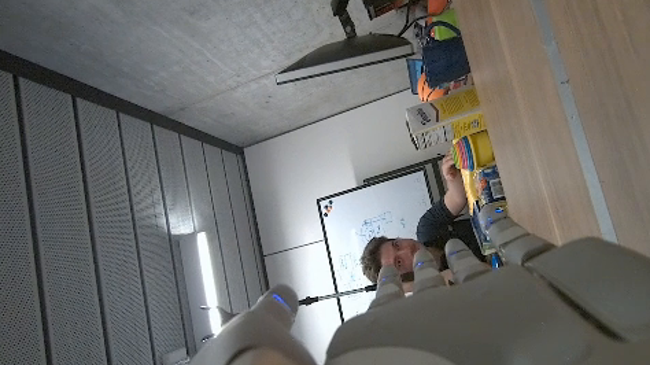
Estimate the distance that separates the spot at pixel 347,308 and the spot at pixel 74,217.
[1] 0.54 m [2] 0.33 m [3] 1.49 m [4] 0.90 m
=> 3
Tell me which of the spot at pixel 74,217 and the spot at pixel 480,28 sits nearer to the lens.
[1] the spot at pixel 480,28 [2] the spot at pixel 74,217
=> 1
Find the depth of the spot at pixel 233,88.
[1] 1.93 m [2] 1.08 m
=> 1
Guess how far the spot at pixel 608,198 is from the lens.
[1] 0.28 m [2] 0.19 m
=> 2
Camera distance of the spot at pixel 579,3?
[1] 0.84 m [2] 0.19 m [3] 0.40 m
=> 2
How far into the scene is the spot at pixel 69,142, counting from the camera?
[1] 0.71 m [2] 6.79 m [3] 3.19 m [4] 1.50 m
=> 4
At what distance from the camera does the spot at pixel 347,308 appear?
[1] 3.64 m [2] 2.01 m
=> 2
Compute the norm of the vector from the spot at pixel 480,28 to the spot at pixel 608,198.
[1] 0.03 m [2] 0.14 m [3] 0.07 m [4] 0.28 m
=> 4
